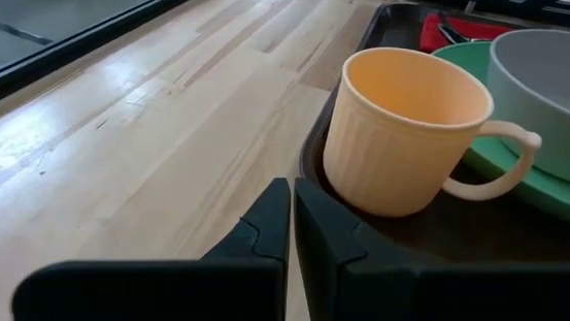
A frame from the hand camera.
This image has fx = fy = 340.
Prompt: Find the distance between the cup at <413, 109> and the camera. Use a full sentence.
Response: Looking through the camera, the cup at <413, 109> is about 23.8 cm away.

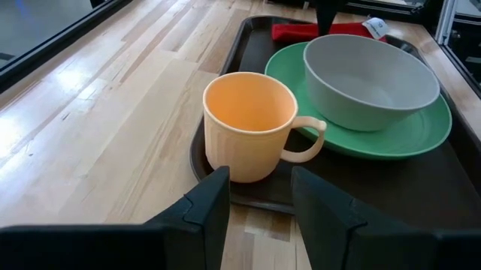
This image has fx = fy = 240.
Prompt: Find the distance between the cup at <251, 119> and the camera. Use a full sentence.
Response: Looking through the camera, the cup at <251, 119> is about 28.0 cm away.

